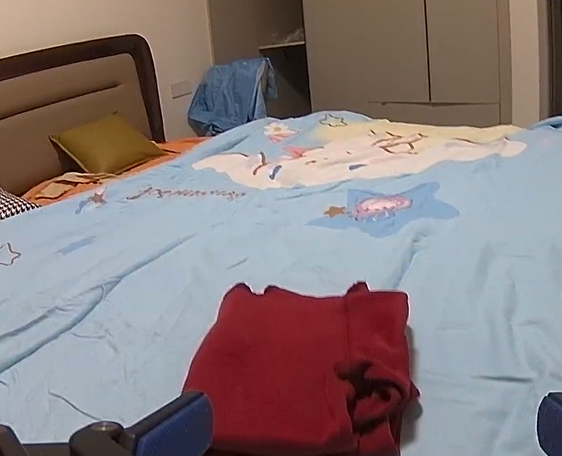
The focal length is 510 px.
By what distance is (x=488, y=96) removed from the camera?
269.0cm

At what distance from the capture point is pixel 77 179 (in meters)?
1.946

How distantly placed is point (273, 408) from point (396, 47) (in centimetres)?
282.2

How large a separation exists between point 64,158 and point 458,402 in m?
2.081

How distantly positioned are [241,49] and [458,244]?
9.650 ft

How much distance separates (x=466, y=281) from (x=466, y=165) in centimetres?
59.8

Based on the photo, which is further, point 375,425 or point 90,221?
point 90,221

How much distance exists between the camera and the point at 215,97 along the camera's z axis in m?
3.071

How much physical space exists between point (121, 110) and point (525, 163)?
1927 mm

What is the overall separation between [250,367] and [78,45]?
7.232 ft

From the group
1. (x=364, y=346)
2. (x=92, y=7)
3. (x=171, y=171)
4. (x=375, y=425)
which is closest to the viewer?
(x=375, y=425)

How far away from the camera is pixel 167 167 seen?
1.599 m

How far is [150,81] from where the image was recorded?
254.4cm

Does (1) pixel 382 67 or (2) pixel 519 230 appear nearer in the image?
(2) pixel 519 230

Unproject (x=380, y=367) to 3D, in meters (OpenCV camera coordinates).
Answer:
(0.087, 0.124, 0.436)

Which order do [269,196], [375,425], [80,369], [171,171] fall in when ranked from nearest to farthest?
[375,425]
[80,369]
[269,196]
[171,171]

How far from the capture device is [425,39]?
276.5cm

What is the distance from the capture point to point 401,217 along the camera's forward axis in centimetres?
91.0

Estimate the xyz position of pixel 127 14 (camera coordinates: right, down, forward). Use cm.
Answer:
(-88.5, -117.4, 256.8)

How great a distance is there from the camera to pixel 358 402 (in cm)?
42.5

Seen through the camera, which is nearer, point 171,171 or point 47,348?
point 47,348

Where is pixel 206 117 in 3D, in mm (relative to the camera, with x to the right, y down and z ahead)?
(-467, -676, 3079)

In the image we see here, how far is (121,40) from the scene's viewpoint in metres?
2.401
